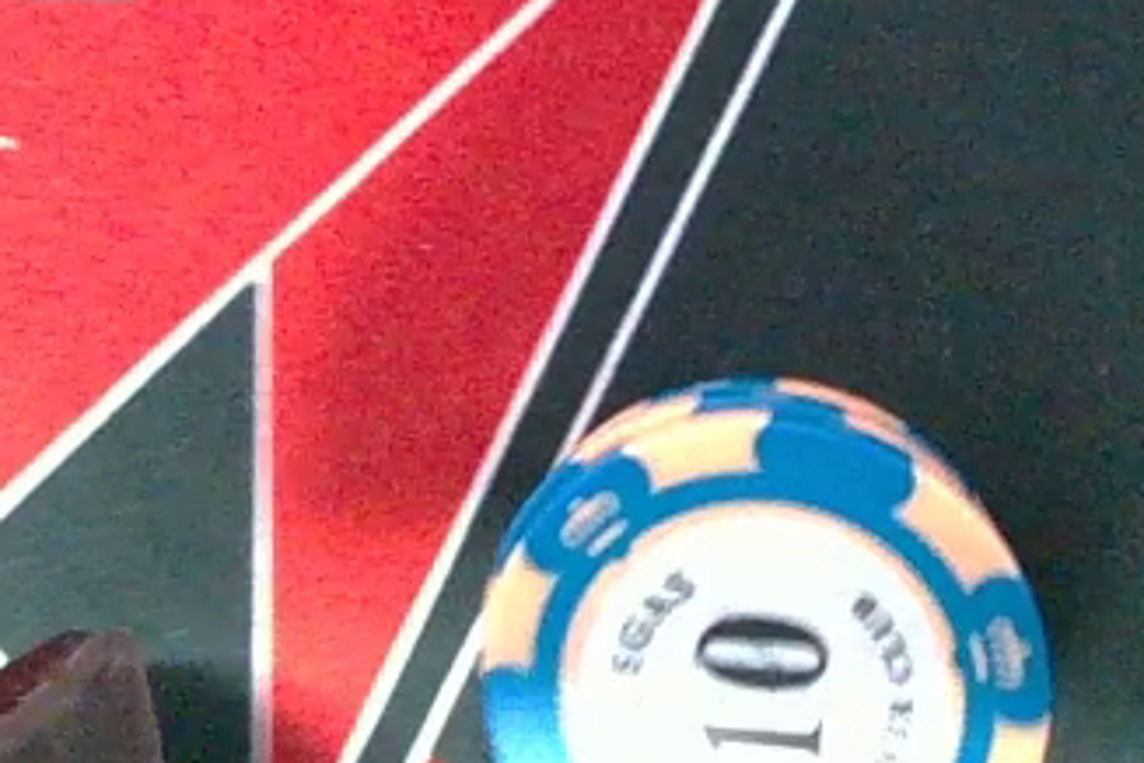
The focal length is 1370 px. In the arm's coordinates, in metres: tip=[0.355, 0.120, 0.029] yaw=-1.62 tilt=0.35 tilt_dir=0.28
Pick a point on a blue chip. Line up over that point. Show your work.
Blue chip: pixel (771, 684)
Where the gripper would land: (668, 706)
Gap right in the picture ≈ 0.007 m
Gap up in the picture ≈ 0.002 m
Picture right, in the arm's axes = (cos(yaw), sin(yaw)) = (cos(-1.62), sin(-1.62)) = (-0.049, -0.999)
Picture up, in the arm's axes = (-sin(yaw), cos(yaw)) = (0.999, -0.049)
Move = gap right * picture right + gap up * picture up = 0.007 * (-0.049, -0.999) + 0.002 * (0.999, -0.049) = (0.002, -0.007) m
Target = tip + move = (0.355, 0.120) + (0.002, -0.007) = (0.357, 0.113) m
Length of the move = sqrt(0.002^2 + (-0.007)^2) = 0.007 m
Lined up already (within 0.02 m)? 0.007 < 0.02, so yes
